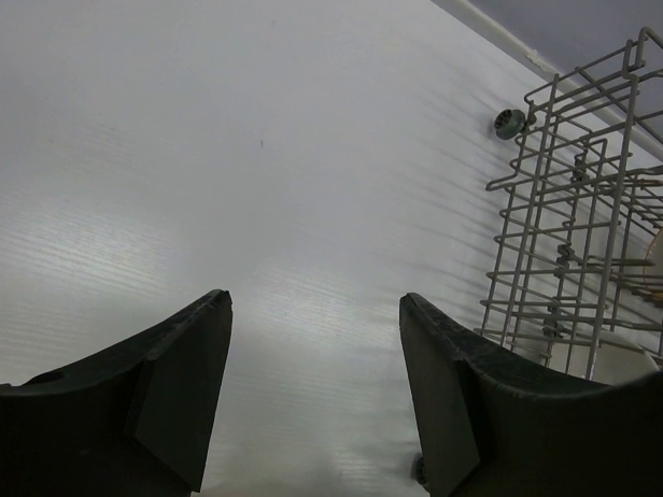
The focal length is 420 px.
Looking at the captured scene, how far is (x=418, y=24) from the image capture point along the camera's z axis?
0.46 m

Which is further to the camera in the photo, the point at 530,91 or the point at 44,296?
the point at 530,91

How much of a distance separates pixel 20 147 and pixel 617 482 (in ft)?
1.19

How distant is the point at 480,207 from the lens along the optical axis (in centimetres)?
47.6

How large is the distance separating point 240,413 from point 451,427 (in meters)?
0.29

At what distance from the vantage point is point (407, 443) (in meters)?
0.41

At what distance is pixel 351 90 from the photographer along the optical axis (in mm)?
417

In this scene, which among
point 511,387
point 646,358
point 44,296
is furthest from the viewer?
point 646,358

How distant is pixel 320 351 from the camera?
37.5 centimetres

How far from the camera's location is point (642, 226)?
1.843ft

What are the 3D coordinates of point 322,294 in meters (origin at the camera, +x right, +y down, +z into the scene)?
(-0.008, 0.041, 0.382)

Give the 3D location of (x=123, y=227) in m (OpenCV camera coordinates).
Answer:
(-0.157, -0.016, 0.316)

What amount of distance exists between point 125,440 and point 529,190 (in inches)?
20.03

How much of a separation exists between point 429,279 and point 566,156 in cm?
26.3

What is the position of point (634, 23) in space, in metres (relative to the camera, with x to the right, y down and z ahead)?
(0.352, -0.261, 0.485)

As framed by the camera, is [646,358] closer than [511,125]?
Yes

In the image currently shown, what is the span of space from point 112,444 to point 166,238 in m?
0.28

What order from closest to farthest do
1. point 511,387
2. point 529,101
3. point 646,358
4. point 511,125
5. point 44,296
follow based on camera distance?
point 511,387
point 44,296
point 646,358
point 511,125
point 529,101

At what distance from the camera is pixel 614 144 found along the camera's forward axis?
0.59 meters

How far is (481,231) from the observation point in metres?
0.47

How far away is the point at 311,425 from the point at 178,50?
0.34 m

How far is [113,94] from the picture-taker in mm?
323
